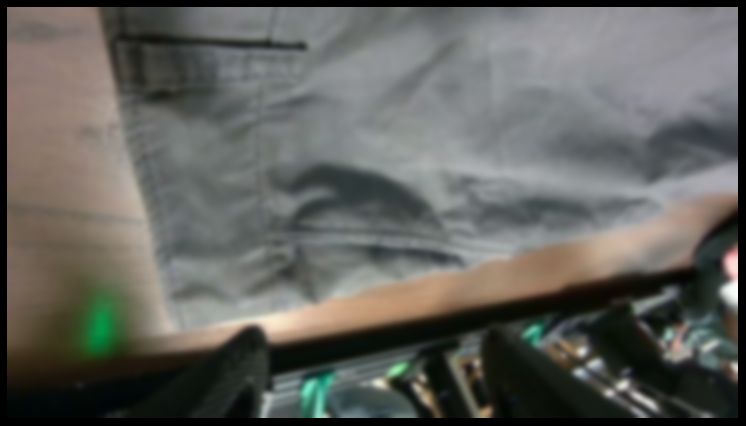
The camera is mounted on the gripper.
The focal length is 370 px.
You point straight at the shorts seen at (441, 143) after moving 2.9 cm to the right and 3.0 cm up.
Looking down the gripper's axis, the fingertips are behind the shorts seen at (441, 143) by 8.3 cm.
